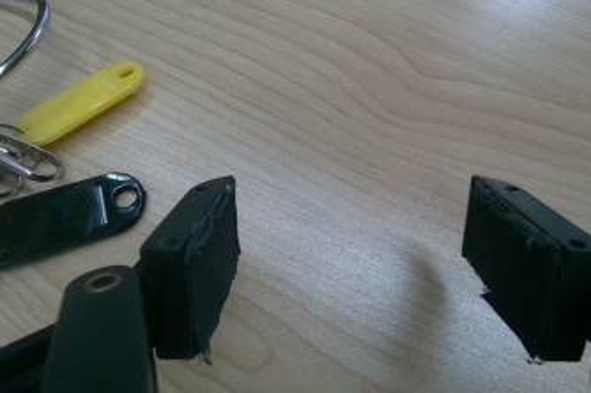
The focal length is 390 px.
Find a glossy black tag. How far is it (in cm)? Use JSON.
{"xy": [53, 222], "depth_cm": 11.5}
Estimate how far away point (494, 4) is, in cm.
18.0
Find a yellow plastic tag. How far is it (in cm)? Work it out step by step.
Location: (80, 101)
Edge pixels: (22, 137), (142, 65)
Span in the image = √((142 - 22)² + (137 - 65)²) = 140 px
Physical span ≈ 4.6 cm
Distance = focal length · physical span / span in the image = 390 · 4.6 / 140 = 12.8 cm
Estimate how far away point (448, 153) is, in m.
0.140
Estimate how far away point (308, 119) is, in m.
0.143
